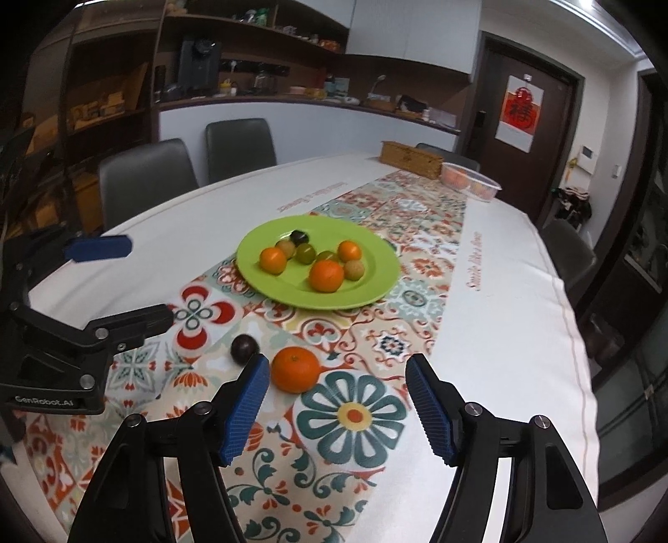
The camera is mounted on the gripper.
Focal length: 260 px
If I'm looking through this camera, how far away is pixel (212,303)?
approximately 26.9 cm
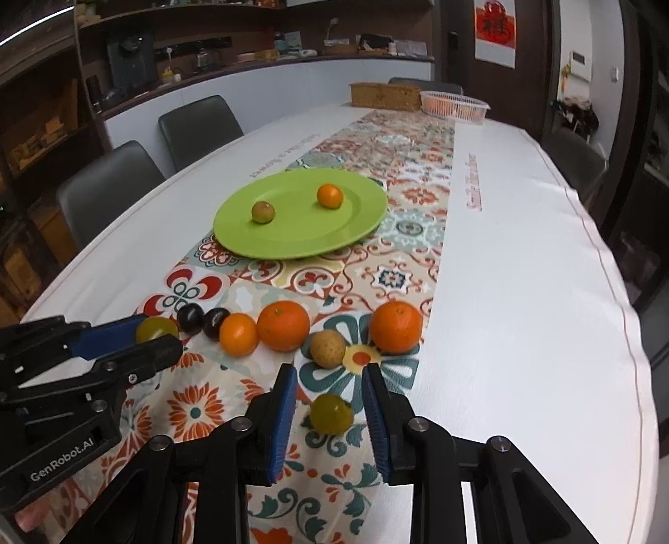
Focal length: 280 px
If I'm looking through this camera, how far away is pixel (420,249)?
approximately 29.3 cm
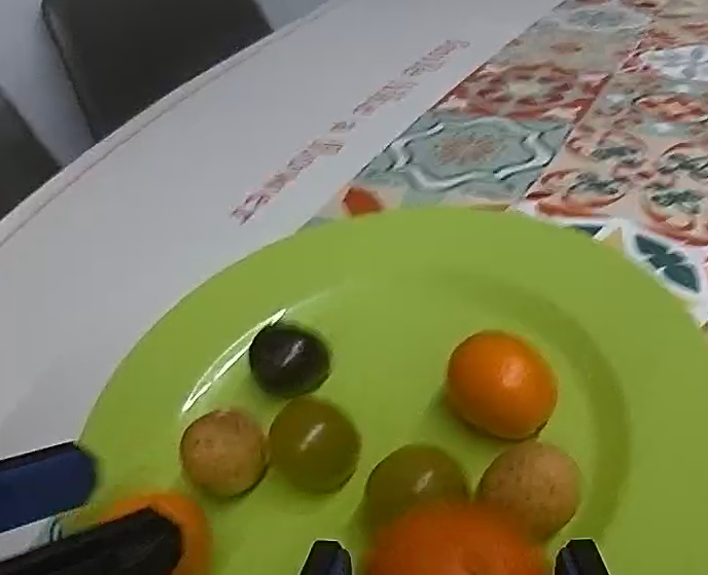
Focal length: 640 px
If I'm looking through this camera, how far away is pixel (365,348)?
approximately 23.3 cm
